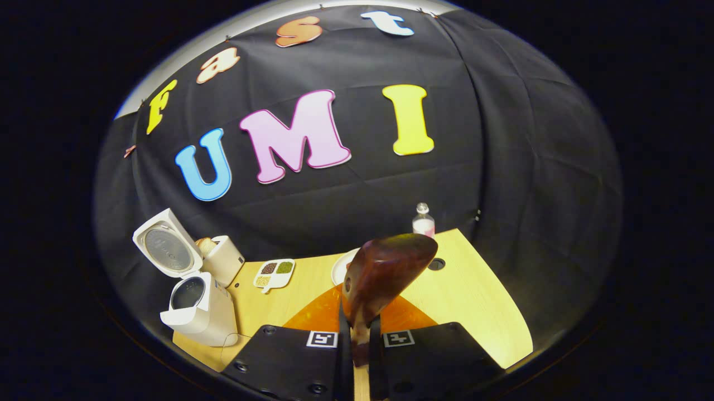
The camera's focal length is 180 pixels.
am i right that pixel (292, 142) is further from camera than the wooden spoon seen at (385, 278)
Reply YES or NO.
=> YES.
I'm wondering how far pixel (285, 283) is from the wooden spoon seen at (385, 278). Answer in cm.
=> It's about 56.1 centimeters.
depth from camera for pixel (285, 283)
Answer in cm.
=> Its depth is about 49.8 centimeters.
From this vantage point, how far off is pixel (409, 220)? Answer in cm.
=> It's 72.8 centimeters away.
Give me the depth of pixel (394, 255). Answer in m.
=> 0.067 meters or so.
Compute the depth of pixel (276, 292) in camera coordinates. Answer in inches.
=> Roughly 18.5 inches from the viewpoint.
